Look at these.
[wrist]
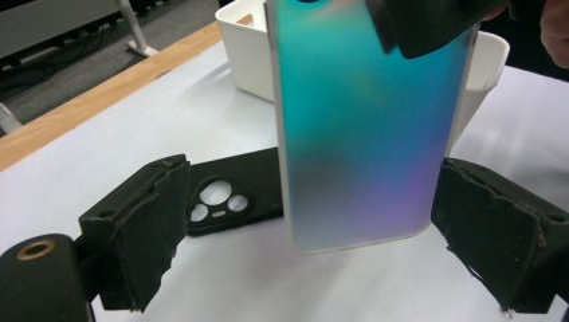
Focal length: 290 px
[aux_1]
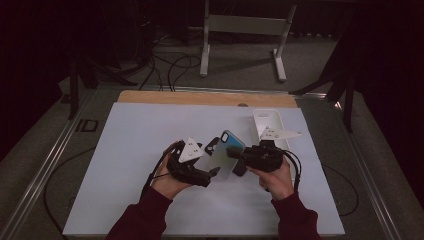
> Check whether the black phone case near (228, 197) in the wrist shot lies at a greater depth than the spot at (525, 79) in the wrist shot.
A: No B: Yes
A
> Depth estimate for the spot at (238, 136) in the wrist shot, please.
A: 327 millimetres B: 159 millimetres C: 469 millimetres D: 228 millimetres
A
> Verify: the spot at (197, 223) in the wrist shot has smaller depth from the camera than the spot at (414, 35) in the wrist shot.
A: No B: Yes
A
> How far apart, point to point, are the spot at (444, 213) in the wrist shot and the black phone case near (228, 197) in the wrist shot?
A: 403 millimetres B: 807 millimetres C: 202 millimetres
C
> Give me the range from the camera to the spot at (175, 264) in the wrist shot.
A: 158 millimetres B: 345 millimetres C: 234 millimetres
C
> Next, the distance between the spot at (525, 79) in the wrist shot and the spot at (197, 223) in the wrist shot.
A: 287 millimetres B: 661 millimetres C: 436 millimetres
C
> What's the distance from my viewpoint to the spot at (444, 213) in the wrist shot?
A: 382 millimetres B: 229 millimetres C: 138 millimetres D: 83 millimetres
D
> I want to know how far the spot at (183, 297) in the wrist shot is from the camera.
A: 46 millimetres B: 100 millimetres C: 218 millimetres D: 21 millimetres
C
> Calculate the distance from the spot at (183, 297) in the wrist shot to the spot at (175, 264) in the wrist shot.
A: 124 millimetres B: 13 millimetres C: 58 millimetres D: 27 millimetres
D
